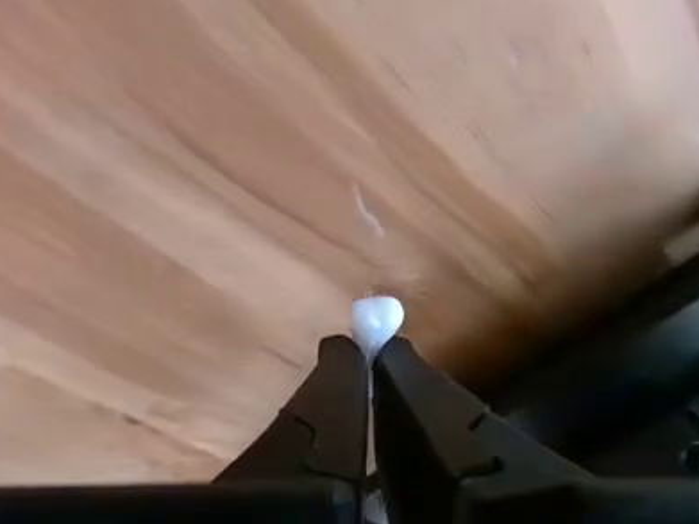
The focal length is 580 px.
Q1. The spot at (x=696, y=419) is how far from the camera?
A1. 13.1 centimeters.

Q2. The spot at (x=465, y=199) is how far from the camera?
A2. 11.8 centimeters.

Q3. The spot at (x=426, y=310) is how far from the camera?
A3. 13.6 centimeters.

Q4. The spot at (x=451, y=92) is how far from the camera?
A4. 10.2 centimeters.

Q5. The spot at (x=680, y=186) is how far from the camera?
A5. 13.0 centimeters.

